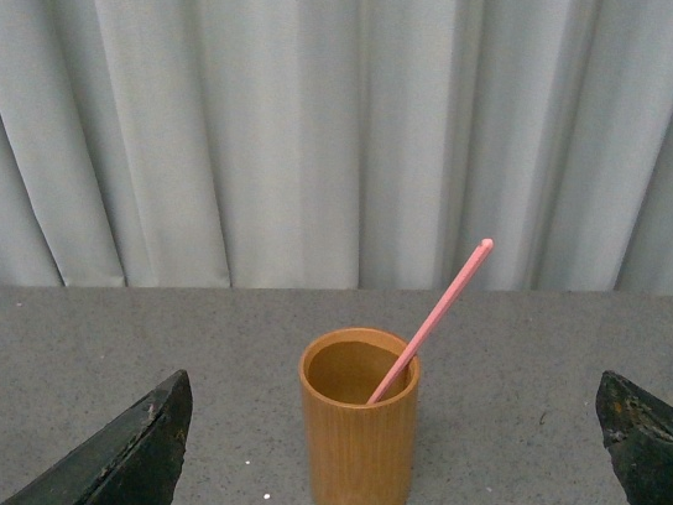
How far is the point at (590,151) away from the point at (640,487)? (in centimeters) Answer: about 61.2 centimeters
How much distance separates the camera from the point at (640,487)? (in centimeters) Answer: about 8.4 centimeters
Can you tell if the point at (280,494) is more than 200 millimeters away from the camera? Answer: yep
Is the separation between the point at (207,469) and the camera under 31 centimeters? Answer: nope
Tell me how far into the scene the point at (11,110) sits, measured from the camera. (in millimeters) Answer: about 528 millimeters
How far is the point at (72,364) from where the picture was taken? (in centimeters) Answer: about 52.3 centimeters
